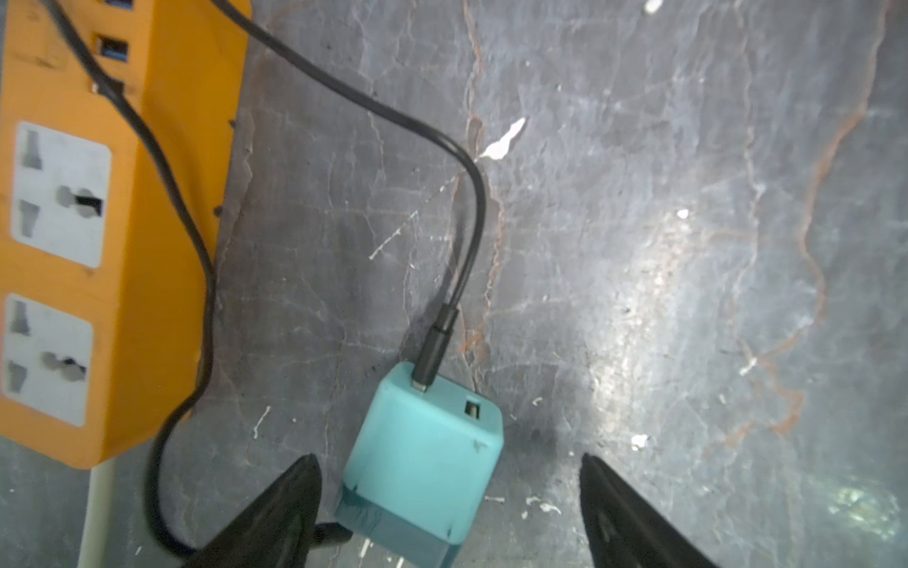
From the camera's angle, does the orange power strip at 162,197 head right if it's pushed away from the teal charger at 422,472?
no
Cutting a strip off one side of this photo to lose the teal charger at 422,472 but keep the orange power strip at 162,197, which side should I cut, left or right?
right
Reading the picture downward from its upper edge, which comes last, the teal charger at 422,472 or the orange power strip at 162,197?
the teal charger
